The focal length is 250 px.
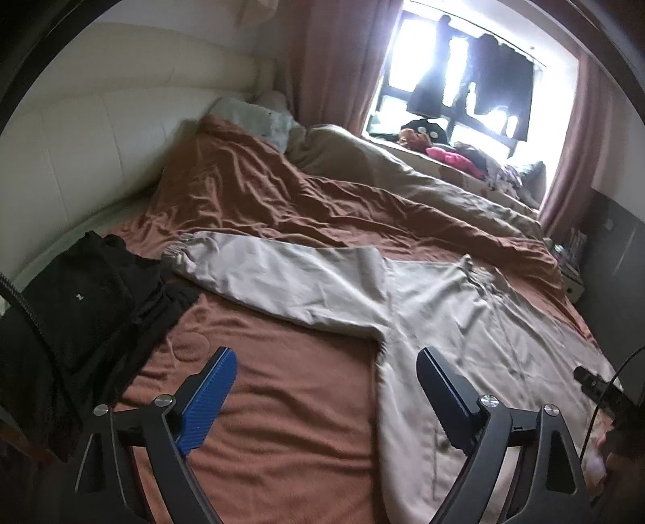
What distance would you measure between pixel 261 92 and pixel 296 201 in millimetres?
1051

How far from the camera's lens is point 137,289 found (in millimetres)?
257

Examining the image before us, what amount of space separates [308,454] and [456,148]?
79.08 inches

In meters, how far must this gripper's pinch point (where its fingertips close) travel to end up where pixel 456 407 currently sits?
0.077

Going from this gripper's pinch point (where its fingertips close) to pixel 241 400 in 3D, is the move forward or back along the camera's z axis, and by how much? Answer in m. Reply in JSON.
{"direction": "forward", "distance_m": 0.123}

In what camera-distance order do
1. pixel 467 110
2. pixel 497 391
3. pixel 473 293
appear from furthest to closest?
pixel 467 110 → pixel 473 293 → pixel 497 391

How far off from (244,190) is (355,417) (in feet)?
2.020

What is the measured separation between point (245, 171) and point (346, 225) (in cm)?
35.0

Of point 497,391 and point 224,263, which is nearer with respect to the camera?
point 497,391

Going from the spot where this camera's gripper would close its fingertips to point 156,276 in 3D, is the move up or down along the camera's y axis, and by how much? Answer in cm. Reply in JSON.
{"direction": "up", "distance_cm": 3.6}

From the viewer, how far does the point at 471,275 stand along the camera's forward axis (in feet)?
2.009

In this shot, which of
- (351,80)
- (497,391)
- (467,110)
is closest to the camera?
(497,391)

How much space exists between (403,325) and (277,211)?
1.493 ft

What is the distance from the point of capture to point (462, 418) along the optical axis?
66mm

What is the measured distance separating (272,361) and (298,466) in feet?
0.474

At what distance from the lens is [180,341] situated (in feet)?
0.974

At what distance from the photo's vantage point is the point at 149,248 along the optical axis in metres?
0.447

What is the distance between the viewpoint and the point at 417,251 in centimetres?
69.5

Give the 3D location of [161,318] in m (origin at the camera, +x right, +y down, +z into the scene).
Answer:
(-0.231, 0.058, 0.293)

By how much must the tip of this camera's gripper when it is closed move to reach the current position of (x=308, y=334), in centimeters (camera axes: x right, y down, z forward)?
(-2.3, 5.2, 23.7)

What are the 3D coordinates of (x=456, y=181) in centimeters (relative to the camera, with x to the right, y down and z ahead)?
(89.2, -64.7, 140.3)

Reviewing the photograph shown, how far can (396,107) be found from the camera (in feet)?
6.066

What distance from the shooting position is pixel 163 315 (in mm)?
299

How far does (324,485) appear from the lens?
0.191 metres

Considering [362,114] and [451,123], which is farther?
[451,123]

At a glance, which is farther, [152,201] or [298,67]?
[298,67]

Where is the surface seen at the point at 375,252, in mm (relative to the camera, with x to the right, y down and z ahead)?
(118, -58, 565)
